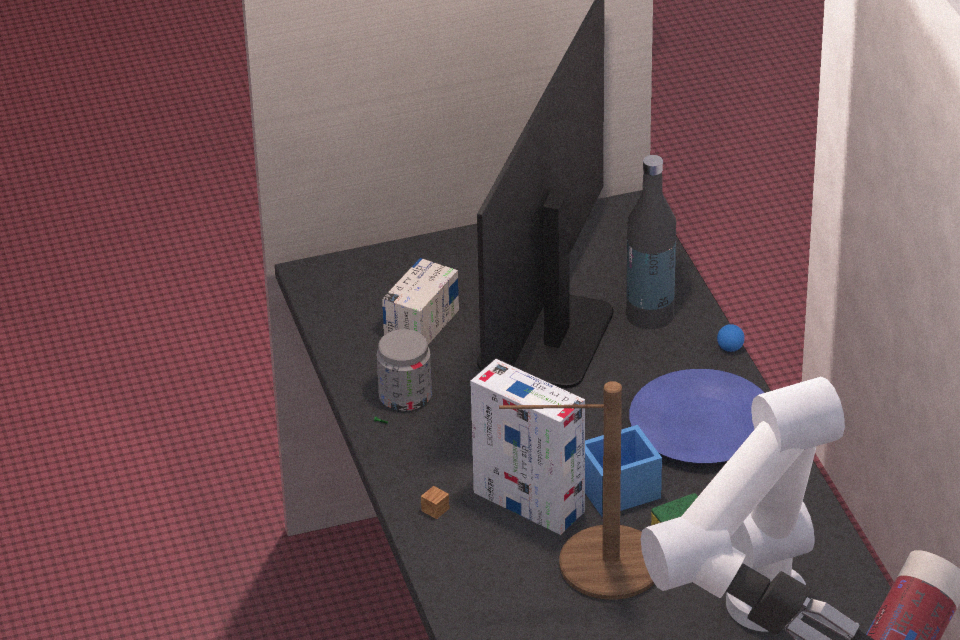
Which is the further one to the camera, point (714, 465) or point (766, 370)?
point (766, 370)

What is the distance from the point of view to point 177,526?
5.338 metres

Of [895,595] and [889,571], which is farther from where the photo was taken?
[889,571]

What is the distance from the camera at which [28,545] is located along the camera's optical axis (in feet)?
17.410

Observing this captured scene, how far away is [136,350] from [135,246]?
0.330 metres

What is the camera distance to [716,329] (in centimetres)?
475.5

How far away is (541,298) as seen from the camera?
465.2cm

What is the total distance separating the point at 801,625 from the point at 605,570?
40.7 centimetres

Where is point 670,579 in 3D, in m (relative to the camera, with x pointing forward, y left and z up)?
(3.913, -0.248, -0.338)

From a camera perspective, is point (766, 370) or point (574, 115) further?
point (766, 370)

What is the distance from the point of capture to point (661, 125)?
6278mm

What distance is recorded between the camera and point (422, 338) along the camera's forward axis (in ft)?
15.045

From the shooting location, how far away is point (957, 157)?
4534mm

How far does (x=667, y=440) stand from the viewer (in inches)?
178.74

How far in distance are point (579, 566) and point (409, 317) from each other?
0.580m

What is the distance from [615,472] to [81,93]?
253.4 centimetres

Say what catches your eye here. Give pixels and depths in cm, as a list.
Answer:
- plate [696,414]: 458.8 cm
- monitor [546,225]: 456.9 cm

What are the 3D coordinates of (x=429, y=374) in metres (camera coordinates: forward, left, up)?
(4.598, 0.077, -0.083)
